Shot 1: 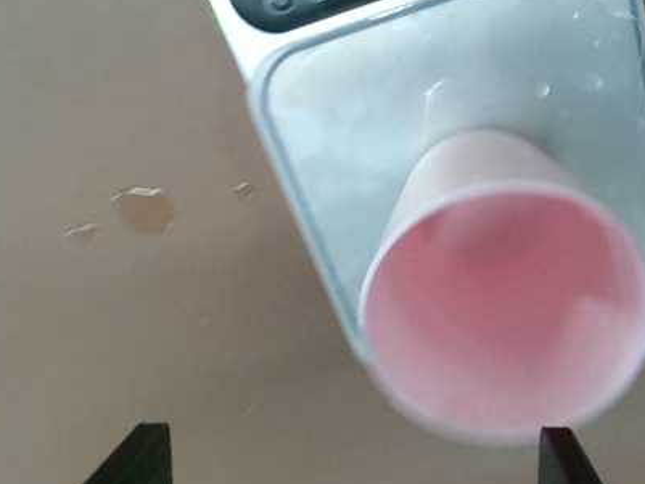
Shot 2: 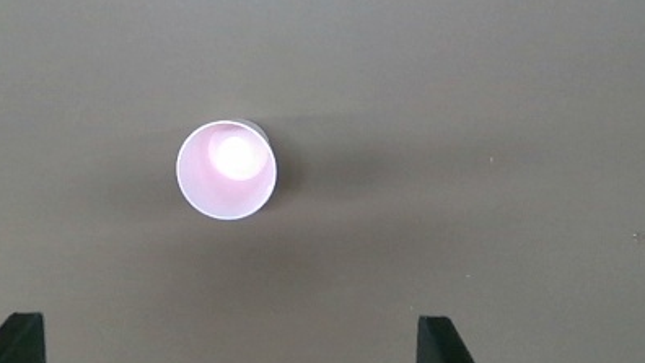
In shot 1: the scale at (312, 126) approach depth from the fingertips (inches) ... 3.0
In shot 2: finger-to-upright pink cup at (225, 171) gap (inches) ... 15.6
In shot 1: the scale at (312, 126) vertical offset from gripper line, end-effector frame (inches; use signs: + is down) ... -3.4
